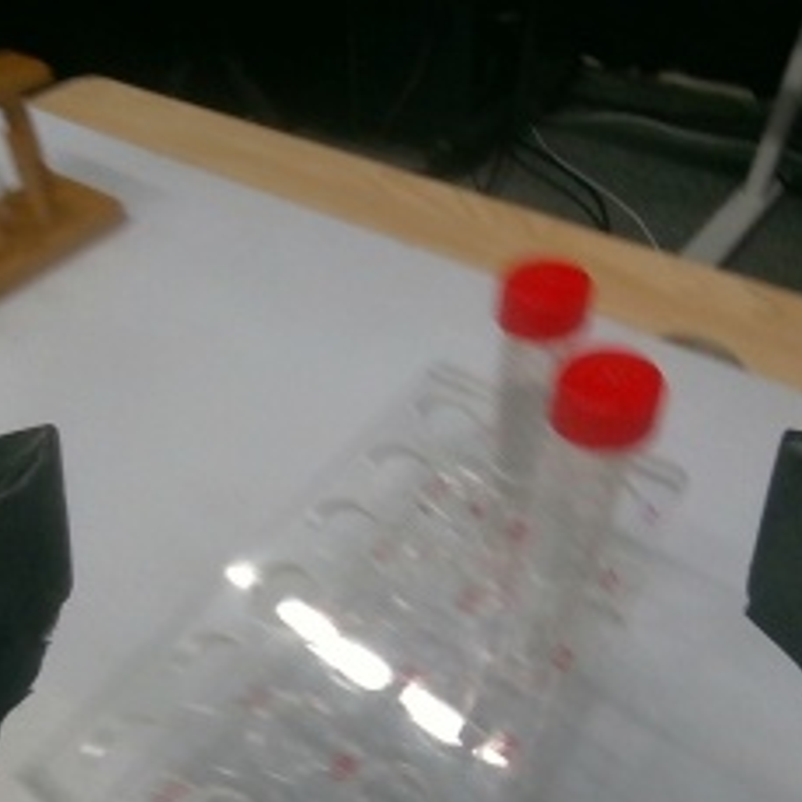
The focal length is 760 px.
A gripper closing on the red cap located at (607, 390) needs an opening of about 1.8 centimeters.
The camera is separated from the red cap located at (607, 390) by 14.2 centimeters.
